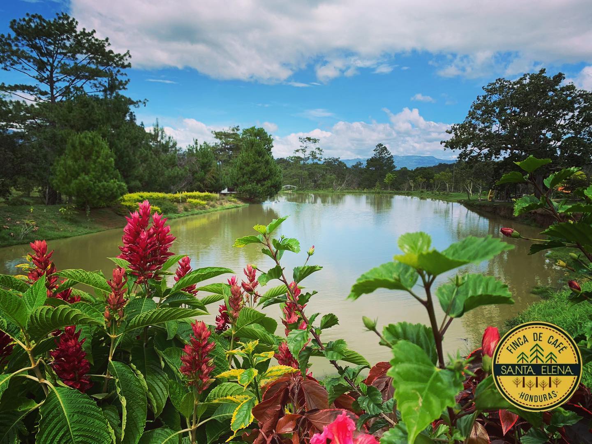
the red flower spike at x=145, y=243 observed depth = 0.792 meters
the green leaf at x=161, y=317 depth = 0.701 meters
sensor-to-spot at pixel x=155, y=241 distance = 0.810 meters
distance from camera to the spot at pixel x=474, y=294 = 0.327 meters
straight-line distance the spot at pixel x=474, y=294 to the green leaf at x=161, y=317 = 0.538 meters
depth reading for the spot at pixel x=133, y=381 = 0.684 meters
